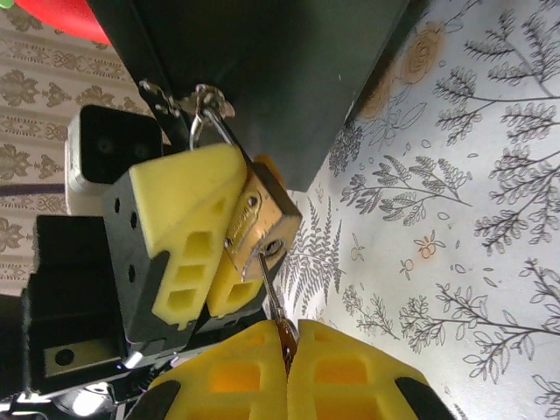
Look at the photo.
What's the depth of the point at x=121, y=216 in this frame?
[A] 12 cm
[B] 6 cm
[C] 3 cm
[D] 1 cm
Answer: A
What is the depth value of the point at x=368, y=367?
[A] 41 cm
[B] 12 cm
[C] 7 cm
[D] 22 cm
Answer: C
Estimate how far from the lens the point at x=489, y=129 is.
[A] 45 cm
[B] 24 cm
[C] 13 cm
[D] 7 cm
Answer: C
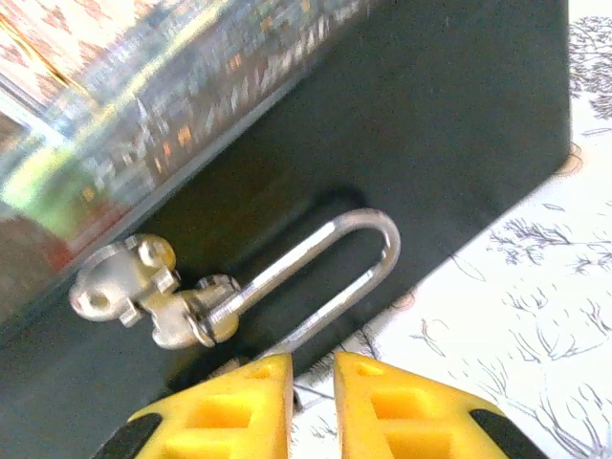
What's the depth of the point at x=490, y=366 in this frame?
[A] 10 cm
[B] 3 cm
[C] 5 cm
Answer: A
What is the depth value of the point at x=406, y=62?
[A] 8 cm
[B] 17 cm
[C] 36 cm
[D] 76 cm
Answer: A
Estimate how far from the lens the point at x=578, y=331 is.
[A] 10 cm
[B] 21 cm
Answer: A
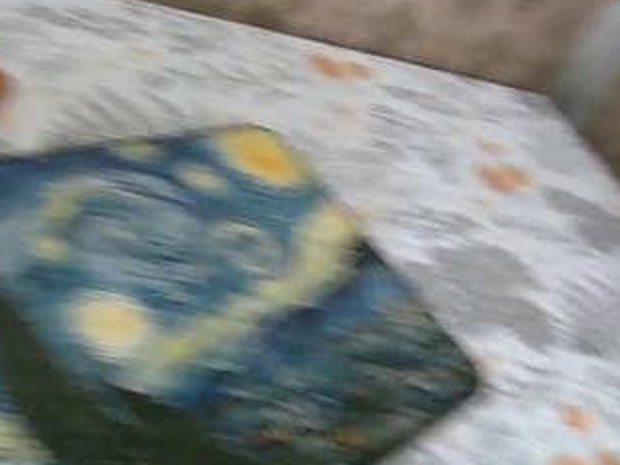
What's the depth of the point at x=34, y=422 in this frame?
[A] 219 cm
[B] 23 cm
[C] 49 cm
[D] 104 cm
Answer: B
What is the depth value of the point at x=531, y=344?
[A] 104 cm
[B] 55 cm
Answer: B
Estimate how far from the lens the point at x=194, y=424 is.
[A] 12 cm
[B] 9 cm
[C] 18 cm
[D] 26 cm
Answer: D
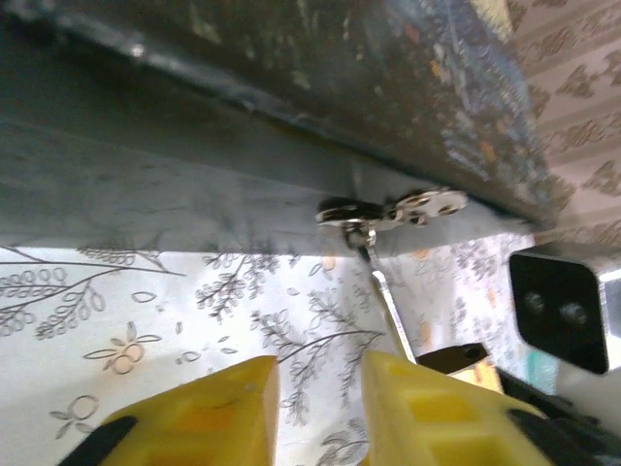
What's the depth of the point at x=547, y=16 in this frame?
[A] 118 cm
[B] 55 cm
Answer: B
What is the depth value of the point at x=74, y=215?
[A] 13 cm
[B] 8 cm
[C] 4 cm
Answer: B
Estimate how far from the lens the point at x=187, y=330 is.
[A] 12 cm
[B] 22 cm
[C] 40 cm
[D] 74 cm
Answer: A
